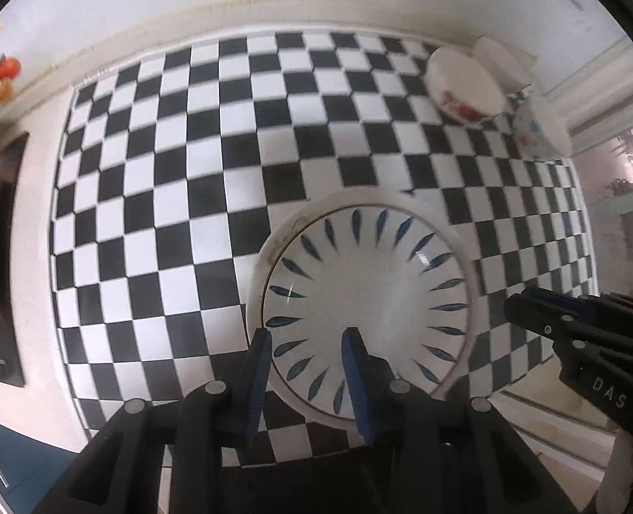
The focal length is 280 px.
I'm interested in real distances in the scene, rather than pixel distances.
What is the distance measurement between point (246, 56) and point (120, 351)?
0.368 metres

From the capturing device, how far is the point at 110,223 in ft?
0.732

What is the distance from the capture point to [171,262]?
23.1 cm

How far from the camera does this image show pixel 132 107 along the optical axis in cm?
23.8

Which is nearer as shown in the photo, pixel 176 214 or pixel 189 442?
pixel 189 442

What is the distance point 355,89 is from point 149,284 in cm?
30.9

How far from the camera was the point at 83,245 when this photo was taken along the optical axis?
0.214 m

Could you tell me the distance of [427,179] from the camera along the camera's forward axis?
0.902 ft

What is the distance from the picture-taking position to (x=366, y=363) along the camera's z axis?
9.2cm

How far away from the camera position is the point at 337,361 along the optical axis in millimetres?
217

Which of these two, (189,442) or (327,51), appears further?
(327,51)

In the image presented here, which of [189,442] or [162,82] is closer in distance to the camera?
[189,442]

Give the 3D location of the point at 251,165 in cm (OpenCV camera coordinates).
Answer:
(-6.3, -9.0, 25.1)

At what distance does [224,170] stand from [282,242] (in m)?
0.101

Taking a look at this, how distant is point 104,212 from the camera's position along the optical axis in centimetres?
22.3

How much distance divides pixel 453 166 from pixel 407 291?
170 millimetres

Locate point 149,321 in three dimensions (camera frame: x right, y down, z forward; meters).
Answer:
(-0.159, 0.061, 0.221)

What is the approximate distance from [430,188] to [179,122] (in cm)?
28.3

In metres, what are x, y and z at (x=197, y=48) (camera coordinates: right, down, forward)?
(-0.154, -0.277, 0.258)

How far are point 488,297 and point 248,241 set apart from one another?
0.268m

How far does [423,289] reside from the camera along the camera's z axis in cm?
22.9
